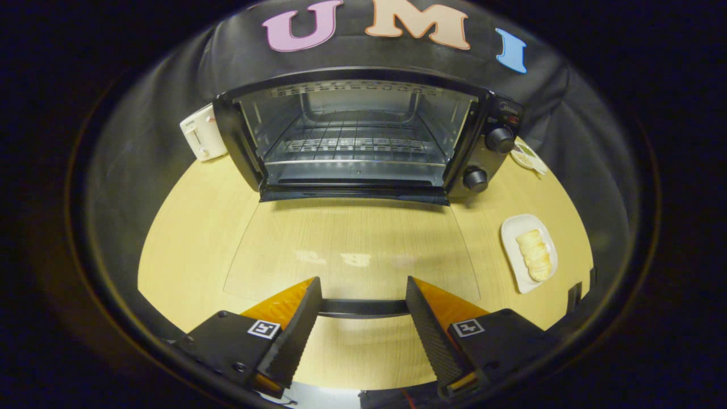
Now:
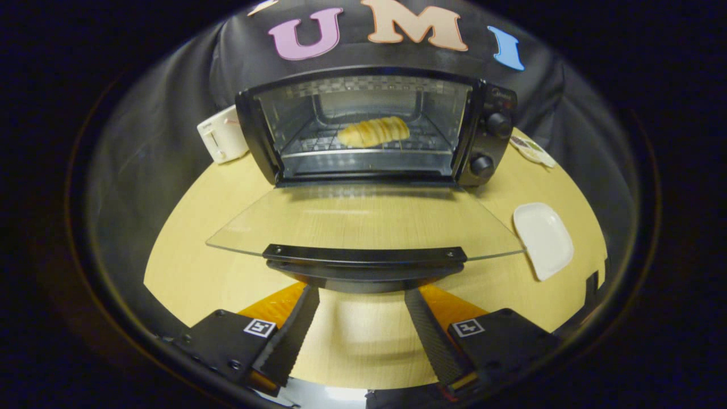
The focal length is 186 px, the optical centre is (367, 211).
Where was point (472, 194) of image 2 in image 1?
[461, 205]
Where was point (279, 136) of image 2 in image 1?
[262, 140]
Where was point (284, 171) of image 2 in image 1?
[268, 177]
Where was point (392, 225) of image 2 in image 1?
[379, 238]
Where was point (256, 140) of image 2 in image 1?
[237, 145]
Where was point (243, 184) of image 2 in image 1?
[227, 185]
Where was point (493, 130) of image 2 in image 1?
[493, 146]
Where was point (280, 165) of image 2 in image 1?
[264, 171]
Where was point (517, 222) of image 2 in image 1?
[504, 235]
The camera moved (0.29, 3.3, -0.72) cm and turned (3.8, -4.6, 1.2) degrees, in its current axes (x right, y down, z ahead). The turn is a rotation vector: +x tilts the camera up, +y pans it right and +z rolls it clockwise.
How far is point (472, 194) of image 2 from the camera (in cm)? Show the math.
In image 1: (461, 205)
Lens distortion: too large to triangulate
Estimated depth: about 27.3 cm
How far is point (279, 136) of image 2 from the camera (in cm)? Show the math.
In image 1: (262, 140)
Lens distortion: too large to triangulate
Estimated depth: about 22.0 cm
